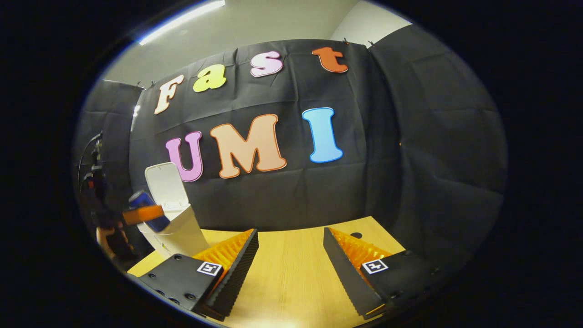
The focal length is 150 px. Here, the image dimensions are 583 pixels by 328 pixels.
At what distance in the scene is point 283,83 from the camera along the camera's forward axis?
0.610 meters

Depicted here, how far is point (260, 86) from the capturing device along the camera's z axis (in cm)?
62.3

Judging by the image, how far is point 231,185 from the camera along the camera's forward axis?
71.9 cm

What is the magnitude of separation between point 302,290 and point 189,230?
41.6cm

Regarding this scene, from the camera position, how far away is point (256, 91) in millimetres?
629

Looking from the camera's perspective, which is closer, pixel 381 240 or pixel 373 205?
pixel 381 240

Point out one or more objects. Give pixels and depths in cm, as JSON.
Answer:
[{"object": "bin", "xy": [175, 228], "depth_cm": 32.1}, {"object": "light wooden desk", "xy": [291, 273], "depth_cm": 40.5}]

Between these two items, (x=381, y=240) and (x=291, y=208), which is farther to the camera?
(x=291, y=208)

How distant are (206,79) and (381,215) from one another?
1387 millimetres

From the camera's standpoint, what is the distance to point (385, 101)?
57.9 cm

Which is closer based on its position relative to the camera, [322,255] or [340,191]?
[322,255]

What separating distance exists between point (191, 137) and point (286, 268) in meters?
0.845

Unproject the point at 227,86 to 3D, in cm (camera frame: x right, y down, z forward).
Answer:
(-32.3, -57.9, 63.0)

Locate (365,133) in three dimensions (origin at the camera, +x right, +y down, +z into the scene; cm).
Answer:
(38.7, -25.1, 63.0)

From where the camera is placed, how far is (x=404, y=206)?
654mm

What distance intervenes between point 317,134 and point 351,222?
52.1 centimetres

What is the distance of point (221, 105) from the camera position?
650 millimetres

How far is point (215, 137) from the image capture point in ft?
2.231
